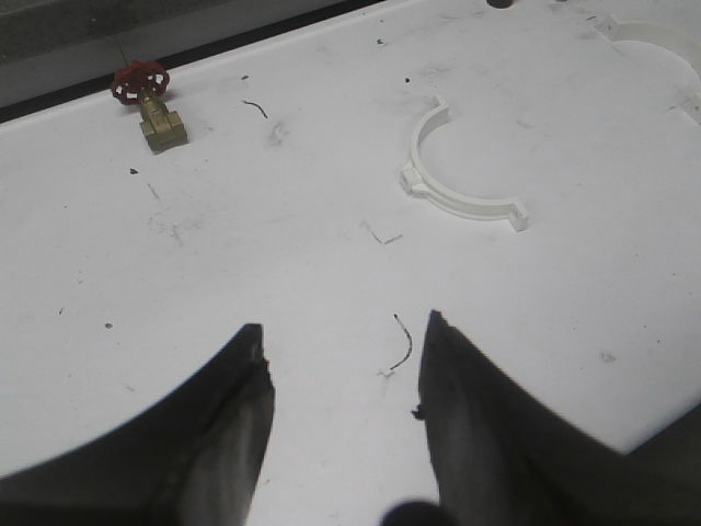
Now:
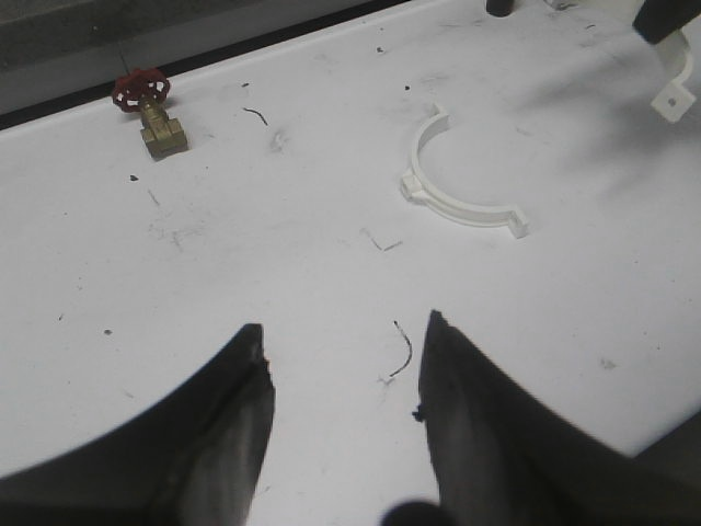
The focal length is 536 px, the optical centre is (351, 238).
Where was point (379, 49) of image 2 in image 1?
[379, 41]
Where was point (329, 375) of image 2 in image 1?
[329, 368]
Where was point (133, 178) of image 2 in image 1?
[132, 171]
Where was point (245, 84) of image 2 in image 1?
[245, 77]
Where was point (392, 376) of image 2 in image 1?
[392, 369]
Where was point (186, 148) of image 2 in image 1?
[186, 141]
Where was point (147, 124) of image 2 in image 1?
[146, 117]
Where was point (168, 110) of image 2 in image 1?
[167, 102]
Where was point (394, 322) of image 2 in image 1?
[394, 315]
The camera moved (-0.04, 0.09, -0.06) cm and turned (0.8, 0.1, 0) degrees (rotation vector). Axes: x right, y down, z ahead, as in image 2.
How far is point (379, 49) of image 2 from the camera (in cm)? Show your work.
In image 1: (379, 41)
Lens distortion: small
Without the rotation = (379, 41) rotated by (-0.8, -0.1, 0) degrees = (378, 49)
Shift in x = 378 − 379 = -1 px, too small to triangulate
Estimated depth ≈ 56.9 cm
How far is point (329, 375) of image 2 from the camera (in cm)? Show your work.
In image 1: (329, 368)
Lens distortion: small
Without the rotation = (329, 368) rotated by (-0.8, -0.1, 0) degrees = (328, 376)
Shift in x = 328 − 329 = -1 px, too small to triangulate
Estimated depth ≈ 36.6 cm
